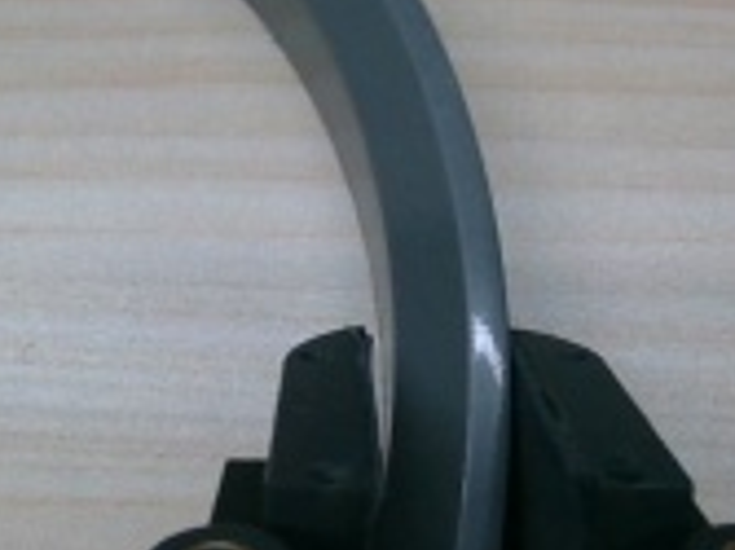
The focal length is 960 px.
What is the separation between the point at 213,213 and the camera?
5.19 inches

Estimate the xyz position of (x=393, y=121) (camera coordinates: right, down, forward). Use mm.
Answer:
(3, -16, 100)

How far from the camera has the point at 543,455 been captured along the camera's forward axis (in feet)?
0.259

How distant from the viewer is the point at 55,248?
0.425ft

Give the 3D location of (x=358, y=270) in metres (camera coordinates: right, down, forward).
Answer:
(-0.001, 0.000, 0.127)

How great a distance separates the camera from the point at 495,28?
0.147m

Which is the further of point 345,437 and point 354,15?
point 354,15

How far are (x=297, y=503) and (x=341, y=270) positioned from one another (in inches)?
2.33

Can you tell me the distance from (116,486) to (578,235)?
0.223 ft

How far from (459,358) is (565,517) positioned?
2.0 centimetres

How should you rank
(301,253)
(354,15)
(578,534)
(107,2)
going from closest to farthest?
(578,534) < (354,15) < (301,253) < (107,2)

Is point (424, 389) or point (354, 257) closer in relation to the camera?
point (424, 389)

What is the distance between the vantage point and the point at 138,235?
0.428ft

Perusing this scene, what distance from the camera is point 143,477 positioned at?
11.4 cm

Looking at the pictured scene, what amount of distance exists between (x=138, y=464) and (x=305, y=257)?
35mm

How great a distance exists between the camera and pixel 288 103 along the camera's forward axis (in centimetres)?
14.1

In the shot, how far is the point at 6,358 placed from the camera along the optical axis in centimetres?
12.2

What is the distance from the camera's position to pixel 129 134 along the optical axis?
13.9cm

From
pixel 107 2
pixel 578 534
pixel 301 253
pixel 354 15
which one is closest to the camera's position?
pixel 578 534

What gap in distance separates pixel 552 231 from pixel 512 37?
0.112 ft

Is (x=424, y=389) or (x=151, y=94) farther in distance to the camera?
(x=151, y=94)

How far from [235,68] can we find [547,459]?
8.8 cm

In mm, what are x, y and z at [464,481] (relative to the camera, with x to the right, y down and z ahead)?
(9, 18, 84)
